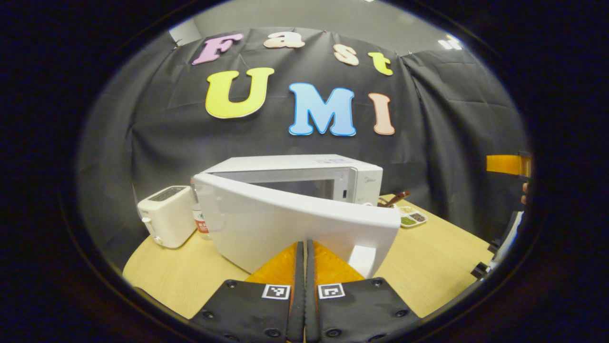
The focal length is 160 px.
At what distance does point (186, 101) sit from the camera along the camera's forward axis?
50.3 centimetres

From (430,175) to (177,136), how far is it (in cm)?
160.3

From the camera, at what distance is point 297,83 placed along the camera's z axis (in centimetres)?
65.0

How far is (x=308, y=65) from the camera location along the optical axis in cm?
64.7

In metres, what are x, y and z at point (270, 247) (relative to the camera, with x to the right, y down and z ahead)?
(-0.047, 0.114, 0.184)

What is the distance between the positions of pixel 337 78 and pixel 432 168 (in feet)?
3.136

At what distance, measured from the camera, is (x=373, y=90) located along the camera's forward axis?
0.768 meters

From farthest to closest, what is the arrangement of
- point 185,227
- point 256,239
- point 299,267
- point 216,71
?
point 216,71 > point 185,227 > point 256,239 > point 299,267

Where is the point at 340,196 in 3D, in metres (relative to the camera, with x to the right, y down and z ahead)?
(0.089, 0.063, 0.369)

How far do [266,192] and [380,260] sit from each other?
16.1 centimetres

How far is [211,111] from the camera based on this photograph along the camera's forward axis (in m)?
0.560

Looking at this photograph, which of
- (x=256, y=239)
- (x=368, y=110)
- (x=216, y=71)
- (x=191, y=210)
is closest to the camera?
(x=256, y=239)

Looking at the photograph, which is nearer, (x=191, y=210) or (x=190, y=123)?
(x=191, y=210)

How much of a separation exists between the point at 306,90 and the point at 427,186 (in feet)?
3.793

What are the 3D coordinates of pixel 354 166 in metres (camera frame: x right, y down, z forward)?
(0.120, -0.022, 0.356)

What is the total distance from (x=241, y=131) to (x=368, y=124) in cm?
67.8

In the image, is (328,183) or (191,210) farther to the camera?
(191,210)

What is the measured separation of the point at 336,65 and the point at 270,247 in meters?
1.017

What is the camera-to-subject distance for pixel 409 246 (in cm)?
36.3

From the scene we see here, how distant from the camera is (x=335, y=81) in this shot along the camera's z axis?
702 millimetres

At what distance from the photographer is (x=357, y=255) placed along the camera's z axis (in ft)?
0.381

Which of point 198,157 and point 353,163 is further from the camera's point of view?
point 198,157

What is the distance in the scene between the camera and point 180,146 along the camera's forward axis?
0.537m
